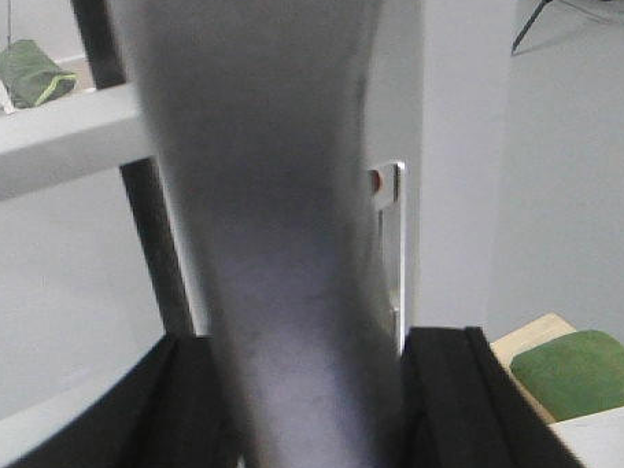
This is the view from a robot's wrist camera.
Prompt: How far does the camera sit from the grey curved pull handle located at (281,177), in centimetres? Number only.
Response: 7.5

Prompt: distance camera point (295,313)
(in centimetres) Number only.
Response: 8.5

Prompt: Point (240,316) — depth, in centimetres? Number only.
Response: 8.4

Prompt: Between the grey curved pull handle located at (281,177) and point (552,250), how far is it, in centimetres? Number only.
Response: 163.2

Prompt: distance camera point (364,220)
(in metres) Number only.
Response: 0.084

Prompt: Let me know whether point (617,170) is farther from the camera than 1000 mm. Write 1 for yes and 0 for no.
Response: 1

